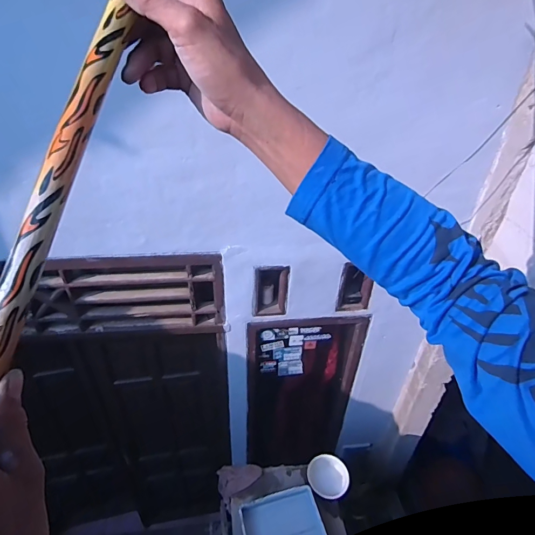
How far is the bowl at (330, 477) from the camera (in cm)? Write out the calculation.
Opposite edges: (328, 454), (328, 500)
Physical span ≈ 17.3 cm
Span in pixels = 500 - 454 = 46 px
Focal length ≈ 380 px
Distance from the camera = focal length * physical span / span in pixels = 380 * 17.3 / 46 = 142.9 cm
